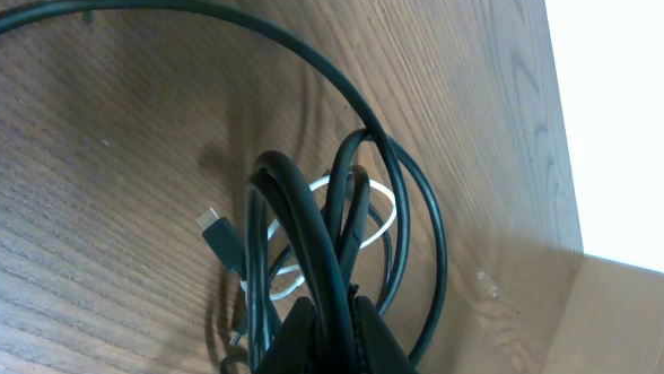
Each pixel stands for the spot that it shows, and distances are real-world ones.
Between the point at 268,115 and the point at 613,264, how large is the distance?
98.3cm

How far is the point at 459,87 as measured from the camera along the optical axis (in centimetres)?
33.5

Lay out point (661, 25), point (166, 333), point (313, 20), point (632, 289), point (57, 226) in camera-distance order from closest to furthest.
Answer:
point (57, 226), point (166, 333), point (313, 20), point (661, 25), point (632, 289)

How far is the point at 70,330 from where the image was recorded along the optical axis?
15.1cm

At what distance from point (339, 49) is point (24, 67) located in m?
0.15

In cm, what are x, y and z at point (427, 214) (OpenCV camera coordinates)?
(8.7, 2.5, 33.6)

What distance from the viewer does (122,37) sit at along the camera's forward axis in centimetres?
14.5

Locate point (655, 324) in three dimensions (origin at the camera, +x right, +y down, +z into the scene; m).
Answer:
(0.679, 0.289, 0.757)

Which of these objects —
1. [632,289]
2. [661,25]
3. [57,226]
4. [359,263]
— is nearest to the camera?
[57,226]

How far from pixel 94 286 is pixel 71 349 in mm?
28

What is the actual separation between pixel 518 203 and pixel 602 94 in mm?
202

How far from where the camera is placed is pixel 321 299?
75mm

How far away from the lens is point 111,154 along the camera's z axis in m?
0.15

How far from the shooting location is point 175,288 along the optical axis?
179 millimetres

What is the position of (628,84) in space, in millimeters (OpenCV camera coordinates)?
(399, -138, 486)

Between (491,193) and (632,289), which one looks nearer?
(491,193)

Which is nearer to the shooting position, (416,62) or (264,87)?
(264,87)

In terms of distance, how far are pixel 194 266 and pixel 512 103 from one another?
0.40 meters

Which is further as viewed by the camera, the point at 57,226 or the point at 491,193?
the point at 491,193

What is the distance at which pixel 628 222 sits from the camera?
72.2 centimetres

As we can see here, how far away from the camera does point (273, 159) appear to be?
91mm

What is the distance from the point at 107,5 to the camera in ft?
0.46

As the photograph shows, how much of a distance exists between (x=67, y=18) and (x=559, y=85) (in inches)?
23.80
